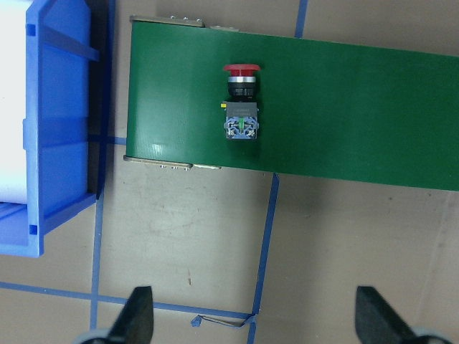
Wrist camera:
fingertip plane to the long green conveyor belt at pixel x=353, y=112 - 9 inches.
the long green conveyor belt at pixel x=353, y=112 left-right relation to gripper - Right.
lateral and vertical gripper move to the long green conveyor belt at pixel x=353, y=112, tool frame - Right by 5 inches, up by 4 inches.
